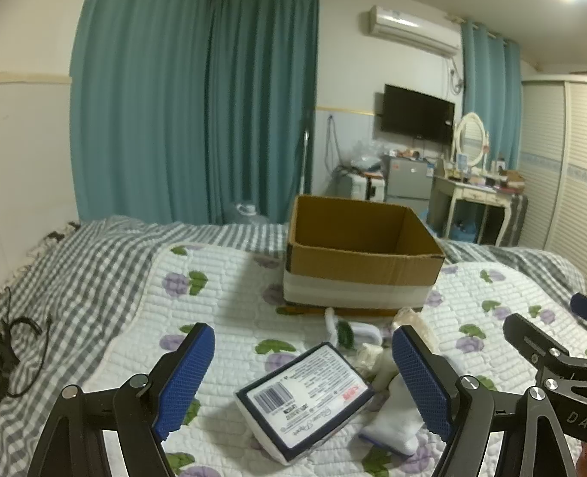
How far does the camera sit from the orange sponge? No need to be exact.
not in the image

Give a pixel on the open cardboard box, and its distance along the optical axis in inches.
<363, 261>, 13 inches

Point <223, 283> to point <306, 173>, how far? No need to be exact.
77 inches

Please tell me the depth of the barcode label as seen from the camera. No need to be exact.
8 inches

